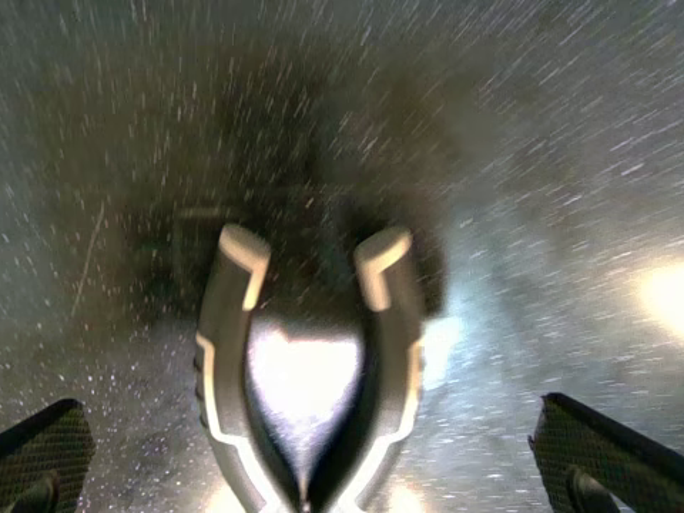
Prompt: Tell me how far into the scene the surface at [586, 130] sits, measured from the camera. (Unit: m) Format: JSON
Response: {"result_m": 0.127}

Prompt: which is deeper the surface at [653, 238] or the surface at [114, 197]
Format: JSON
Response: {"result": "surface at [653, 238]"}

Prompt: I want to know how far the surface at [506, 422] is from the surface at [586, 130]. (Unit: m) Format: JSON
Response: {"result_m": 0.088}

